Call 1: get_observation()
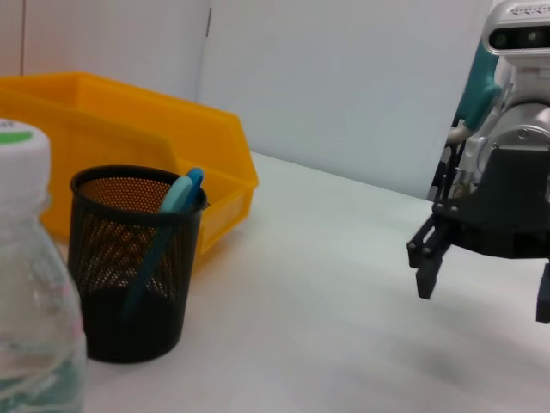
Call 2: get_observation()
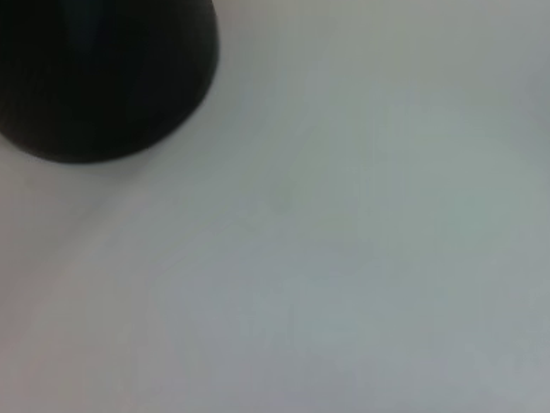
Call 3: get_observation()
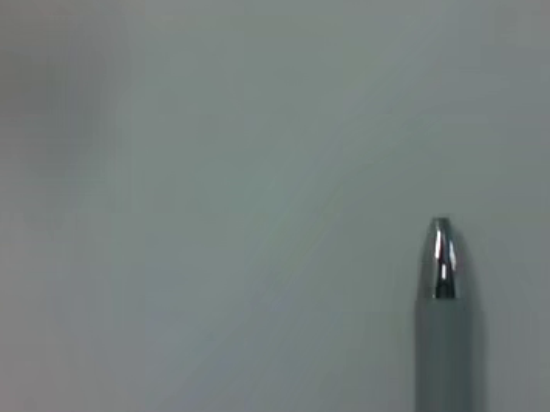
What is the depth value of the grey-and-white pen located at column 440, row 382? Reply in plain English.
Estimated at 19.7 centimeters.
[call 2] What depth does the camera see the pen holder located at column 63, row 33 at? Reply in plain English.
The camera is 19.9 centimeters from the pen holder located at column 63, row 33.
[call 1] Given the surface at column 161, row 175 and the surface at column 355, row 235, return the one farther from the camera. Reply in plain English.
The surface at column 355, row 235 is more distant.
